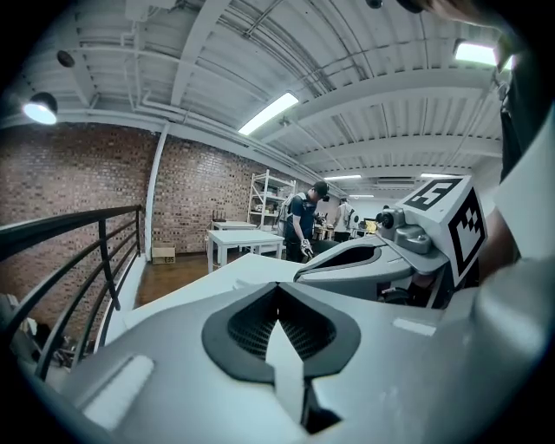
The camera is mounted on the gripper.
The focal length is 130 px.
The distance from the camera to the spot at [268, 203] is 344.9 centimetres.
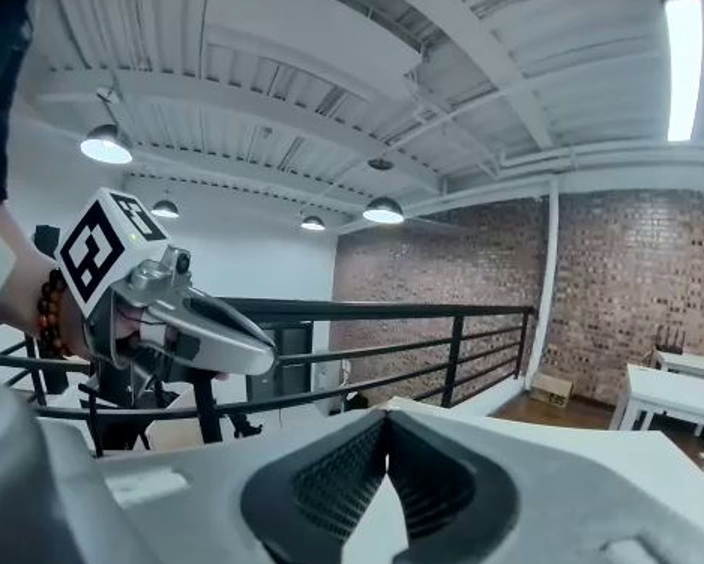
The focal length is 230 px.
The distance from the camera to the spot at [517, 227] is 238.2 centimetres.
